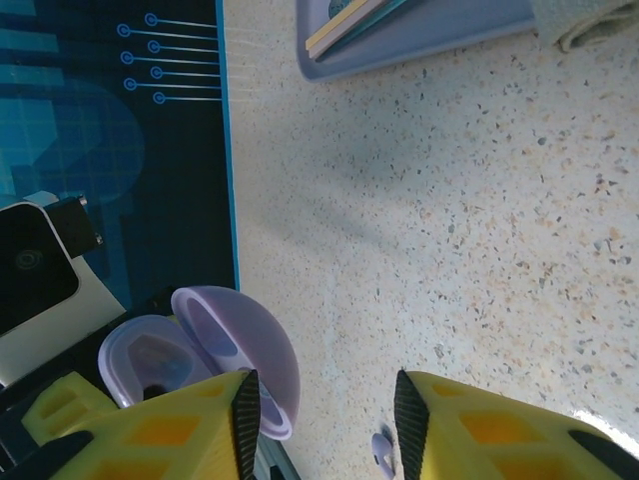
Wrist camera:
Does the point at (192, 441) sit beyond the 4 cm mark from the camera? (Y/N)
Y
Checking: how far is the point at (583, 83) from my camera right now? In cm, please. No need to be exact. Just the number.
14
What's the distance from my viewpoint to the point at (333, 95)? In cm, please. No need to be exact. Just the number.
30
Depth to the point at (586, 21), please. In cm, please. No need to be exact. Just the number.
9
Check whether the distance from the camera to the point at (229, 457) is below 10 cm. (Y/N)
Y
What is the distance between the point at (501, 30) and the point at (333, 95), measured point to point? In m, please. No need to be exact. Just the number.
0.16
